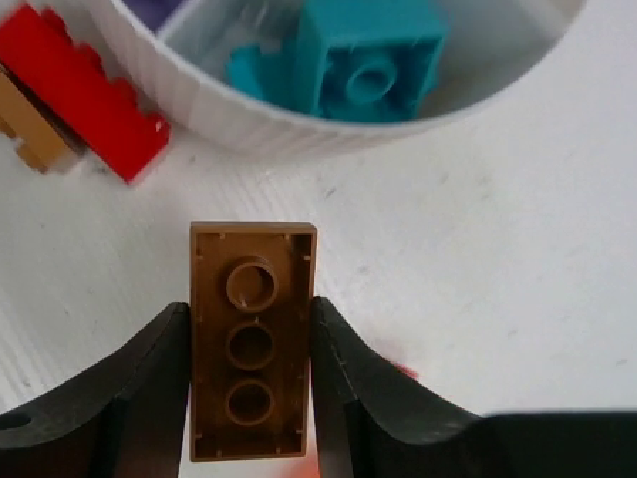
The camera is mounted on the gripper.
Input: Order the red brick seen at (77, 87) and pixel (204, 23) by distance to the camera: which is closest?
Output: Out of the red brick seen at (77, 87) and pixel (204, 23), closest to the camera is pixel (204, 23).
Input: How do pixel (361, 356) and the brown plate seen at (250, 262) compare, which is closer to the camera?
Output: Depth-wise, of pixel (361, 356) and the brown plate seen at (250, 262), the nearer is pixel (361, 356).
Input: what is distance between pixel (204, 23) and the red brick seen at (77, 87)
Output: The segment joining pixel (204, 23) and the red brick seen at (77, 87) has a length of 6 cm.
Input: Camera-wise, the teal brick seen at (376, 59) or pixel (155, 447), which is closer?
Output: Weighing the teal brick seen at (376, 59) against pixel (155, 447) for camera distance, the nearer is pixel (155, 447).
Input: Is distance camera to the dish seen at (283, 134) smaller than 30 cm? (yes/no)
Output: Yes.
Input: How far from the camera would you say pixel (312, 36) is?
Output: The depth at pixel (312, 36) is 14 cm.
